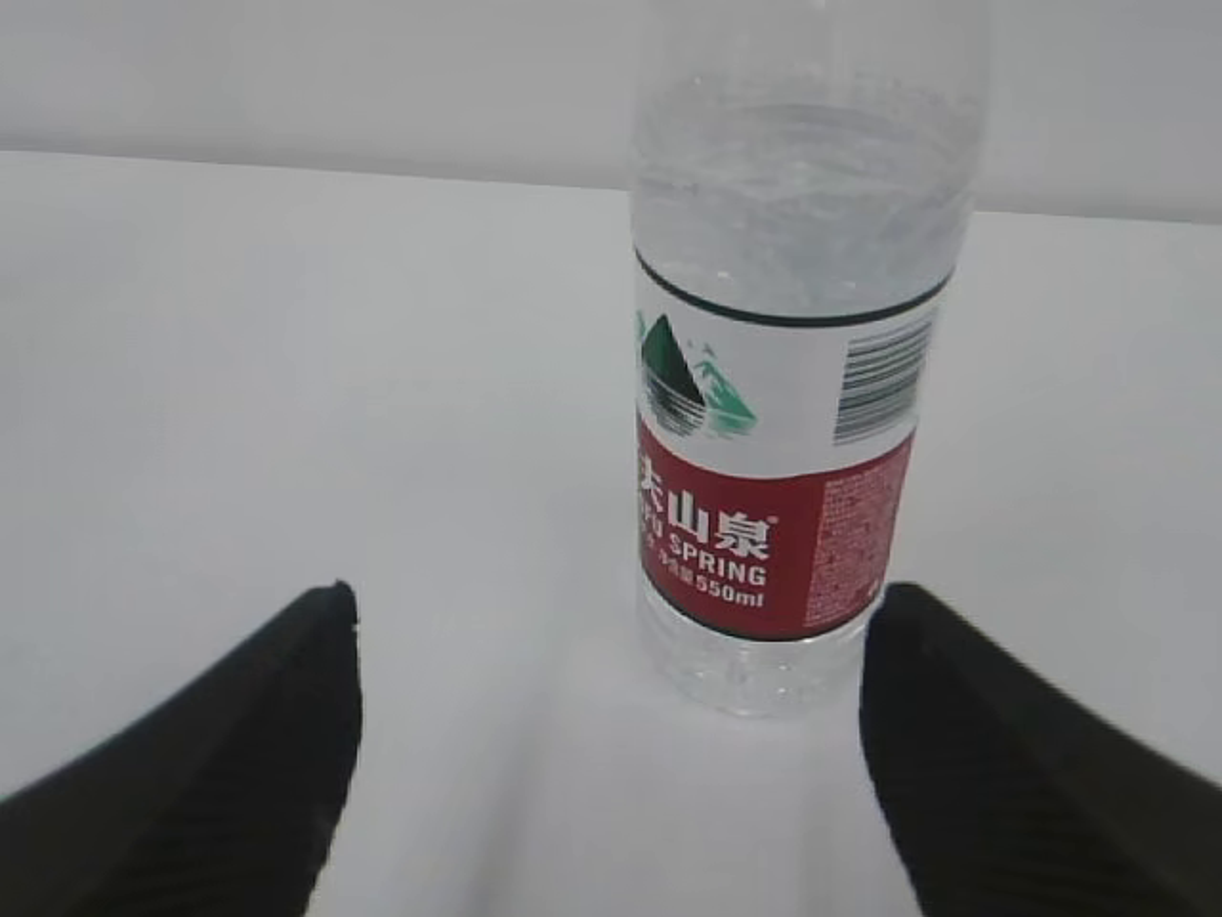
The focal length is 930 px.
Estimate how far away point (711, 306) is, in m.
0.17
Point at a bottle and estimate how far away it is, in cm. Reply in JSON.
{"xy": [808, 134], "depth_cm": 15.1}
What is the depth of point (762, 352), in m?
0.17
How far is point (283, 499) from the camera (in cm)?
31.0
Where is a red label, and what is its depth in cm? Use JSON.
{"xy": [778, 558], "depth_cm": 20.2}
